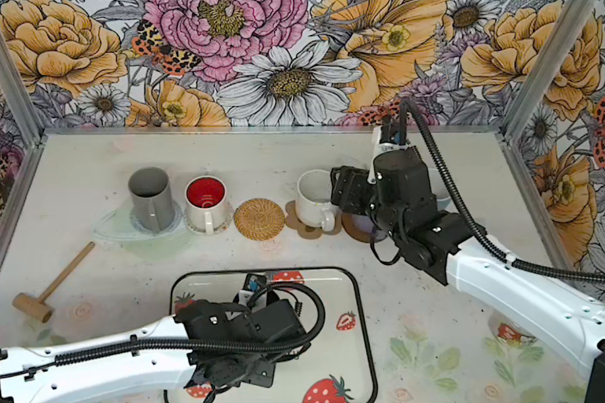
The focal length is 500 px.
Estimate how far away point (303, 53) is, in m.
1.122
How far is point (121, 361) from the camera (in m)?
0.480
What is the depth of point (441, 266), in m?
0.599
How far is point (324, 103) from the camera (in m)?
1.238
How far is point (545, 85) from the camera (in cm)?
115.2
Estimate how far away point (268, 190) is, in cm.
114.8
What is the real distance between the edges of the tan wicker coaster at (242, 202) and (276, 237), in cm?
10.9
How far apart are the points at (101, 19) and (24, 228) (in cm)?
47.1
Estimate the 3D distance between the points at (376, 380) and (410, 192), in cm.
38.4
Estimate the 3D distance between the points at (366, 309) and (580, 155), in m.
0.555
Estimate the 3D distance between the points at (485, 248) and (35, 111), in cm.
108.1
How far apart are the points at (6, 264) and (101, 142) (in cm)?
37.1
